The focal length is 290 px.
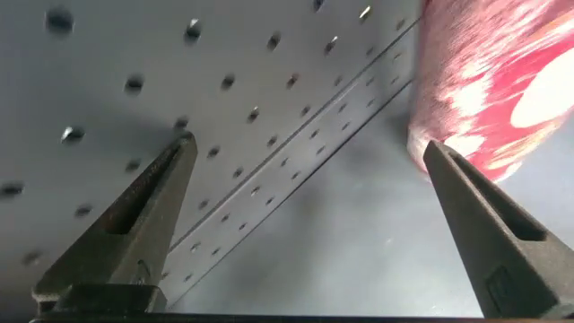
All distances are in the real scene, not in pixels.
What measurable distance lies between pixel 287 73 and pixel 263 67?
0.02m

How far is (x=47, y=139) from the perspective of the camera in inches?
3.68

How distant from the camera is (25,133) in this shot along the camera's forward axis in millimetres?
89

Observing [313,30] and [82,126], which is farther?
[313,30]

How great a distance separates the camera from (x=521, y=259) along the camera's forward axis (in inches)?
2.90

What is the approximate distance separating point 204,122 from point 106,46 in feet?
0.17

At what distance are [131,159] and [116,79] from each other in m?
0.03

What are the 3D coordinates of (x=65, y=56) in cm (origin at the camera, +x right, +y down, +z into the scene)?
(-6.4, -3.1, 8.4)

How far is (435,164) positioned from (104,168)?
130 millimetres

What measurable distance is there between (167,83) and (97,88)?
0.02m

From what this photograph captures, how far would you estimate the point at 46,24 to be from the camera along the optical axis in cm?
7.7

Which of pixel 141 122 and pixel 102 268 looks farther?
pixel 141 122

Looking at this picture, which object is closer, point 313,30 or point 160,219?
point 160,219

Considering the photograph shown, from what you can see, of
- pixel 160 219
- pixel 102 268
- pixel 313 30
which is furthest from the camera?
pixel 313 30

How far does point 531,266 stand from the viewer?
0.07 metres

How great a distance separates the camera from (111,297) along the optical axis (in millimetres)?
62

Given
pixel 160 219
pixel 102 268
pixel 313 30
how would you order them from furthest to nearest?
1. pixel 313 30
2. pixel 160 219
3. pixel 102 268

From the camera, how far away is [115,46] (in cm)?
9.1

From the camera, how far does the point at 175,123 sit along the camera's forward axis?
0.410 ft

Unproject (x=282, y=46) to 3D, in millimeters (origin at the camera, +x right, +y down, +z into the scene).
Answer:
(-2, -56, 137)

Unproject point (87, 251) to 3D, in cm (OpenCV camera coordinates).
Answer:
(-4.9, 2.1, 7.2)

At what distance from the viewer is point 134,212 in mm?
89

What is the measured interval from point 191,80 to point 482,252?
0.388 ft
